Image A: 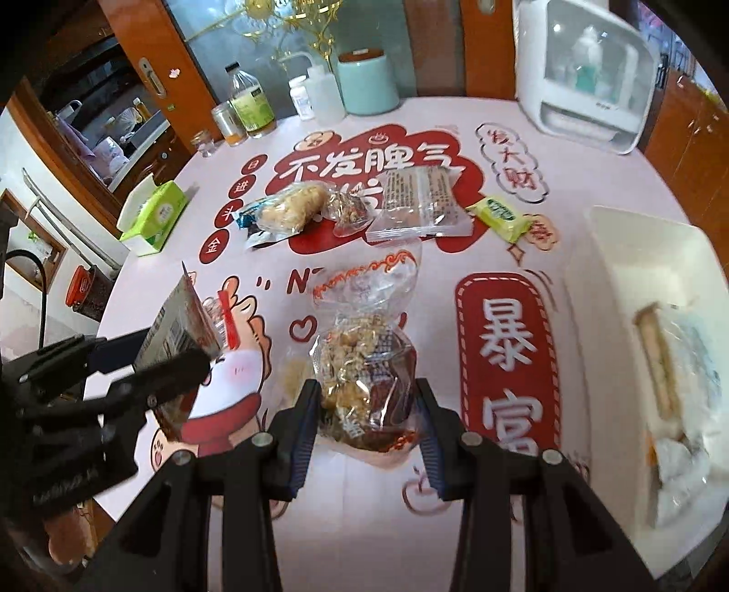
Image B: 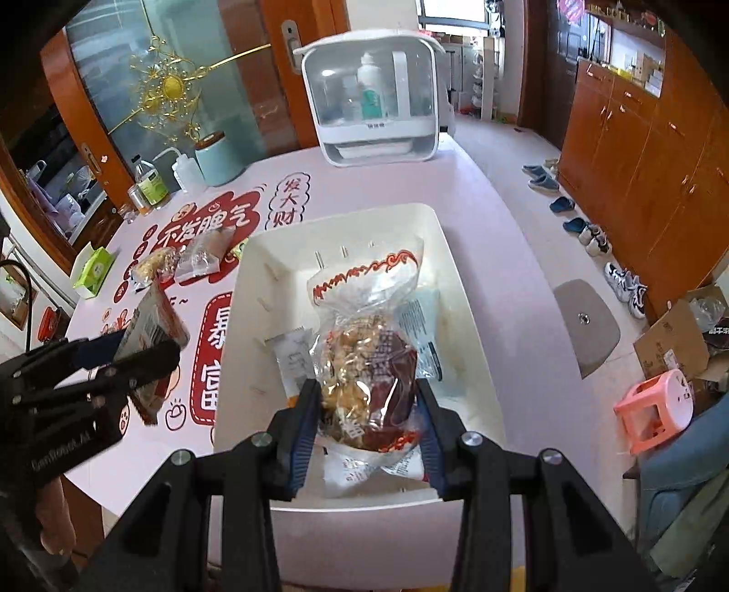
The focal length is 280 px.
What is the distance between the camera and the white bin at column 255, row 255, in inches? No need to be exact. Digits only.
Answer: 13
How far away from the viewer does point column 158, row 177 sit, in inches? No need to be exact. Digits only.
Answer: 23
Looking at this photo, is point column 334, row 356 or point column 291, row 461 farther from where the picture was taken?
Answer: point column 334, row 356
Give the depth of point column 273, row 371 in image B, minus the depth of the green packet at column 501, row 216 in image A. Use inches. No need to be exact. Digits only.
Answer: 2
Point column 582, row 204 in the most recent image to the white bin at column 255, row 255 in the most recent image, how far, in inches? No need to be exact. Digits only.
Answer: 79
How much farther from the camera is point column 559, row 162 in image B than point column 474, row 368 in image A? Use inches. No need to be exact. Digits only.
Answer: 48
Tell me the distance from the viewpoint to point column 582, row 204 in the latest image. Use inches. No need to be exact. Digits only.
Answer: 53
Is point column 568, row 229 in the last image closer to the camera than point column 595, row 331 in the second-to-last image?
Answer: nope
